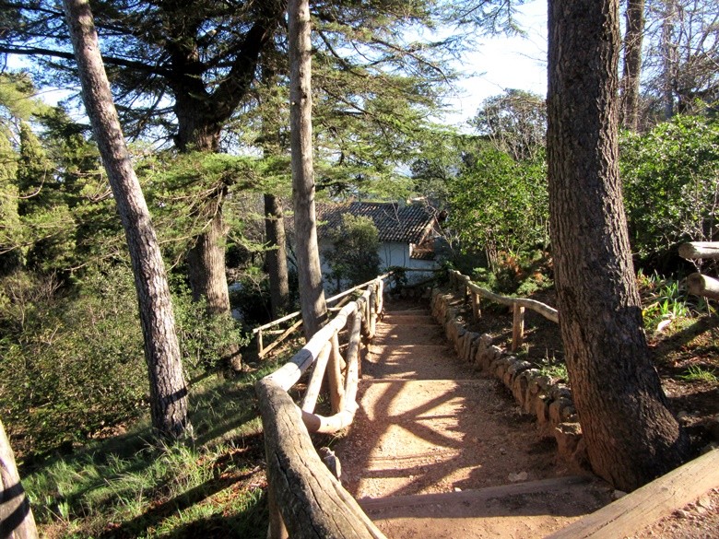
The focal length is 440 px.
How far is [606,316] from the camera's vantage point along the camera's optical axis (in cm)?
274

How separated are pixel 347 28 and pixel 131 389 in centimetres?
694

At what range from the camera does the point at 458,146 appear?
30.2 feet

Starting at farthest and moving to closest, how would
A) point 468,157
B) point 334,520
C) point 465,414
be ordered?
point 468,157 > point 465,414 > point 334,520

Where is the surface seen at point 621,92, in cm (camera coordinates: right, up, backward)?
(570, 385, -959)

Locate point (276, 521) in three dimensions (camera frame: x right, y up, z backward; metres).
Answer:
(-0.39, -1.16, -2.04)

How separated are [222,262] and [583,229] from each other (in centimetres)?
893

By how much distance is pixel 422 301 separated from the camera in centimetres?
1609

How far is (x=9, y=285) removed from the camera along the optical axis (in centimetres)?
1308

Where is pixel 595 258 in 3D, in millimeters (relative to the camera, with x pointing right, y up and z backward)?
(1467, 69, -2748)

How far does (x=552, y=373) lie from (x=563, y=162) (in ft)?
7.85

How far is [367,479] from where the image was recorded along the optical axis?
3525mm

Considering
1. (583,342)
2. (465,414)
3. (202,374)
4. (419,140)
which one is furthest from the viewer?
(202,374)

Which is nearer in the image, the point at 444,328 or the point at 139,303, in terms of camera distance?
the point at 139,303

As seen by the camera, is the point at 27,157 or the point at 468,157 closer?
the point at 27,157

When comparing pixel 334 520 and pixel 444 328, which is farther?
pixel 444 328

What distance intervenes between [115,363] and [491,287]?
6.95 metres

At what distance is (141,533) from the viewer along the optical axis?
10.7 feet

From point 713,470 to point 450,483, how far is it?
5.55 feet

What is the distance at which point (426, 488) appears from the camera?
11.0 ft

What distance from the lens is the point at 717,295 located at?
3080mm

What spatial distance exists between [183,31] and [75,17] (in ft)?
8.61

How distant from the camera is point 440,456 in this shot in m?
3.83
